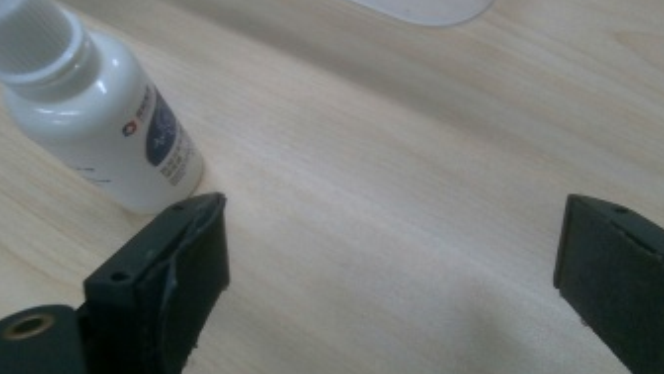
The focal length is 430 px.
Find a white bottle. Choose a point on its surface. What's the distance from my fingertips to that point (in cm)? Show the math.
Where the fingertips would meet: at (385, 210), depth ≈ 11.2 cm
White bottle: at (87, 107), depth ≈ 9.2 cm
Forward = object depth − fingertip depth = 9.2 − 11.2 = -2.0 cm
Right of the fingertips ≈ -6.6 cm
Down from the fingertips ≈ -2.3 cm
Total distance = √(forward² + right² + down²) = √((-2.0)² + (-6.6)² + (-2.3)²) = 7.3 cm
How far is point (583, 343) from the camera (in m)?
0.122
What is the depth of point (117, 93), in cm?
9.5
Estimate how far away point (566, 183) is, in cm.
14.1
